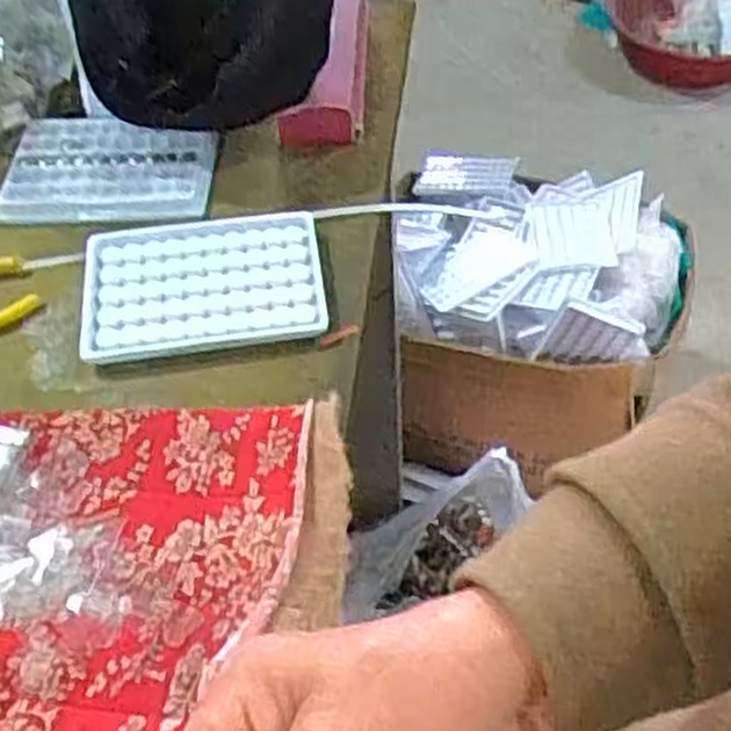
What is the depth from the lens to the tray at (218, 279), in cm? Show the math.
Opposite edges: (81, 305), (323, 272)
True size across the line of sight ~ 13.6 cm
Size in pixels = sqrt((323 - 81)**2 + (305 - 272)**2) = 244 px
Focal length ~ 920 px
Distance from the camera = focal length * true size / size in pixels = 920 * 13.6 / 244 = 51.3 cm
